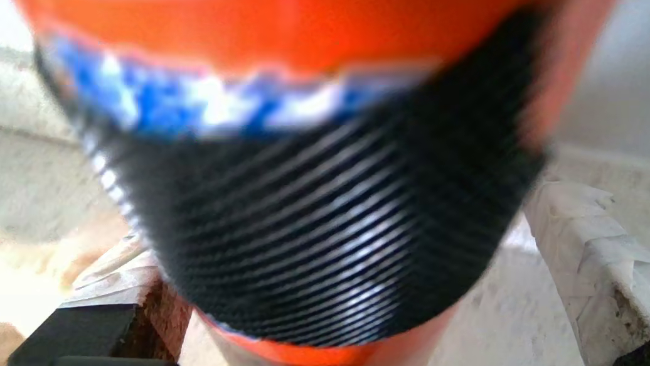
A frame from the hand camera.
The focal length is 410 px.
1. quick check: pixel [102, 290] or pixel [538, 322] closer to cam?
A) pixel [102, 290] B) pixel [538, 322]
A)
